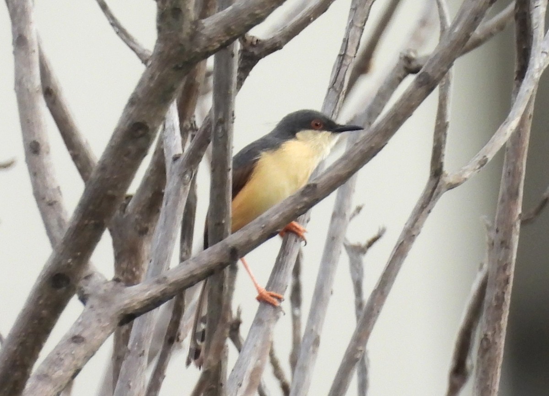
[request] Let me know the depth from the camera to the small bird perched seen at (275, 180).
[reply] 14.3 inches
